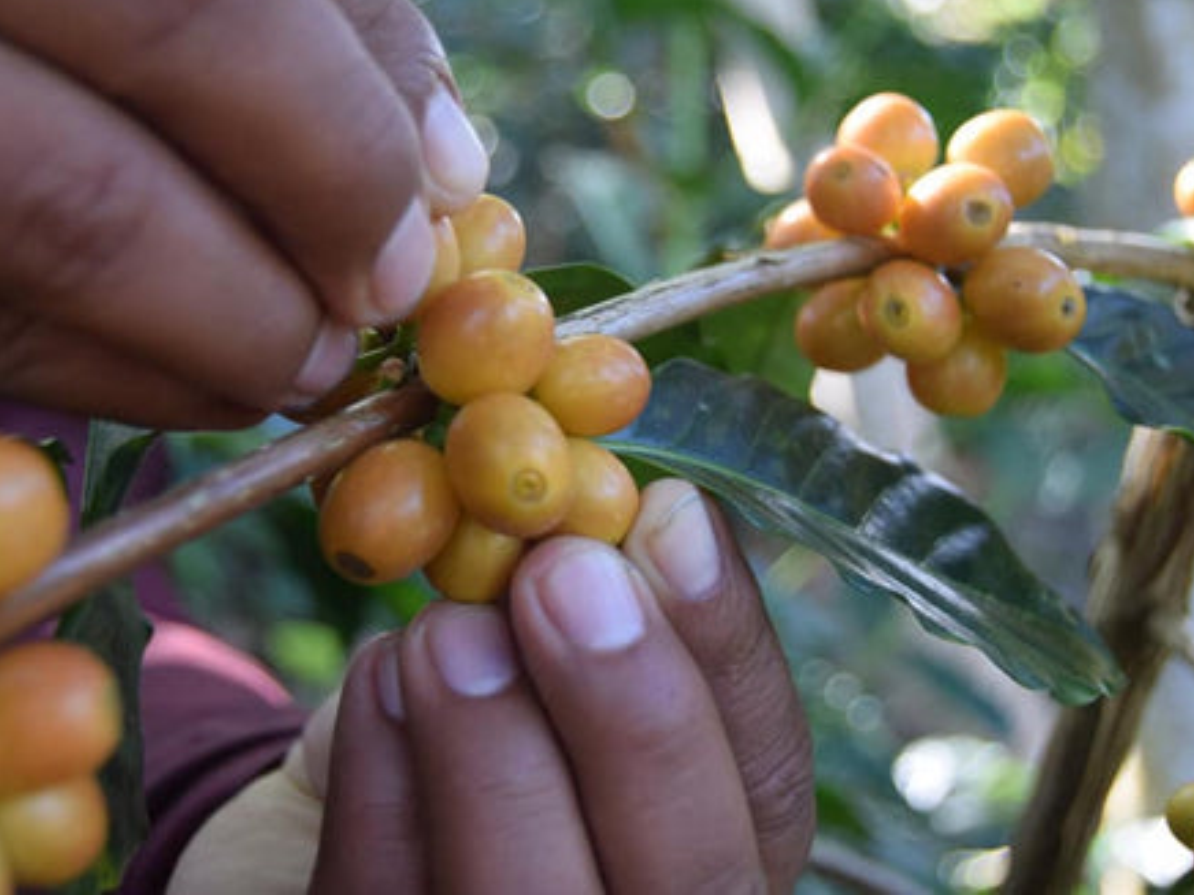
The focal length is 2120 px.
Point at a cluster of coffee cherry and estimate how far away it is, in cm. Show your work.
Pixel: (488, 428)
Edges: (434, 584), (521, 220)
Span in pixels = sqrt((521 - 434)^2 + (584 - 220)^2) = 374 px
Physical span ≈ 3.9 cm
Distance = focal length * physical span / span in pixels = 2120 * 3.9 / 374 = 22.1 cm
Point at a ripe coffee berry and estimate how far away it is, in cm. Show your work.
Pixel: (387, 513)
Edges: (340, 573), (434, 450)
Span in pixels = sqrt((434 - 340)^2 + (573 - 450)^2) = 155 px
Physical span ≈ 1.6 cm
Distance = focal length * physical span / span in pixels = 2120 * 1.6 / 155 = 21.9 cm
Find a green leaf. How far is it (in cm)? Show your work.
Pixel: (866, 521)
Edges: (658, 390), (1118, 680)
Span in pixels = sqrt((1118 - 658)^2 + (680 - 390)^2) = 544 px
Physical span ≈ 6.7 cm
Distance = focal length * physical span / span in pixels = 2120 * 6.7 / 544 = 26.1 cm
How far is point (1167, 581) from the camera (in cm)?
28.6
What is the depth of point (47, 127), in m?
0.18
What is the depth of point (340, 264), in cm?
20.4
